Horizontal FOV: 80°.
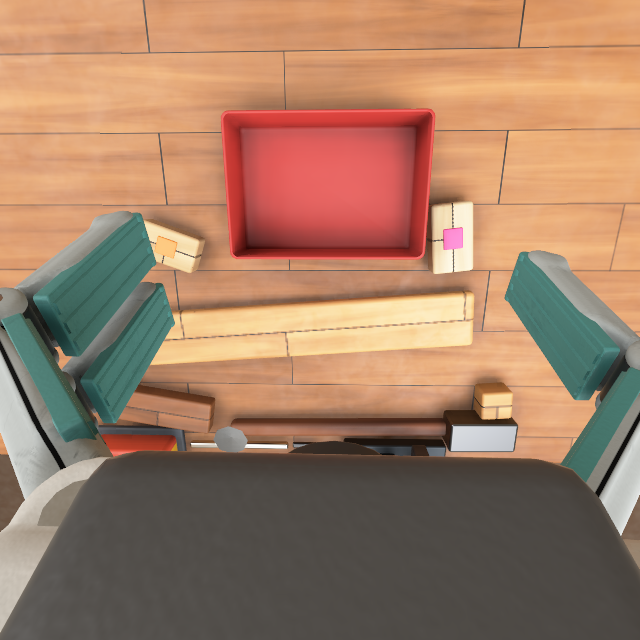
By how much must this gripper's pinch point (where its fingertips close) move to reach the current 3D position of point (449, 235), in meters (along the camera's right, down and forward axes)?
(0.182, -0.105, 0.417)

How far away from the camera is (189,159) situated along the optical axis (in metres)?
0.563

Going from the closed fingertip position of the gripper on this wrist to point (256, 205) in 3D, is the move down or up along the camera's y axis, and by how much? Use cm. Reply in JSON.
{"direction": "up", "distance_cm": 15.7}

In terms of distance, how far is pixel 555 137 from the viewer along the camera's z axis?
0.541m

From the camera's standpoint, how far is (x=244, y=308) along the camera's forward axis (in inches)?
23.94

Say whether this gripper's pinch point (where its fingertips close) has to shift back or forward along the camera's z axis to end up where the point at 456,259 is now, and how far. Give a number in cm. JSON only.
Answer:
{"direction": "forward", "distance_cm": 42.8}

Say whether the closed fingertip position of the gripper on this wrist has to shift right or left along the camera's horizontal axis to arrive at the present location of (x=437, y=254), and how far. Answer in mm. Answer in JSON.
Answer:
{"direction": "right", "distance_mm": 168}

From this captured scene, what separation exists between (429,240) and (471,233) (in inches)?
2.30

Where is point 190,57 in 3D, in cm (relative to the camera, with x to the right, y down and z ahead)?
(-17.8, -36.1, 52.4)

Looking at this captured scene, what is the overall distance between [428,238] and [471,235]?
0.060 metres

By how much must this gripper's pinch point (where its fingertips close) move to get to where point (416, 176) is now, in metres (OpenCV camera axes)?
(0.132, -0.187, 0.409)

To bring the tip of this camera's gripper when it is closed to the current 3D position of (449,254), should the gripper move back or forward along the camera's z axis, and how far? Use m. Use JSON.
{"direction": "forward", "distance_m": 0.426}

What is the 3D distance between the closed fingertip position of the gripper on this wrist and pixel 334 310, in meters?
0.470

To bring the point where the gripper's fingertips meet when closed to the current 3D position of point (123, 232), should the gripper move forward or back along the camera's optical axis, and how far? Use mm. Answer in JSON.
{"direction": "back", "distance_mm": 21}

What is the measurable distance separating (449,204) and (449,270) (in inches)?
3.70

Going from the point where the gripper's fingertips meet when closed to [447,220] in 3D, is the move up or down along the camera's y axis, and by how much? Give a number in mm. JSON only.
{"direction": "up", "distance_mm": 126}

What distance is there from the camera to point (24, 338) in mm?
71

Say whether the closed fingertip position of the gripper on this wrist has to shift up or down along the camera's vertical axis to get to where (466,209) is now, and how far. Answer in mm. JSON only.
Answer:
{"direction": "up", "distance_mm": 140}

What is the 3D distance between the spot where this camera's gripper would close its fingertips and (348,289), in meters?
0.485

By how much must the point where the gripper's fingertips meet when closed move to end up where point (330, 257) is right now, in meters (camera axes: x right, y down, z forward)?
(0.009, -0.067, 0.378)
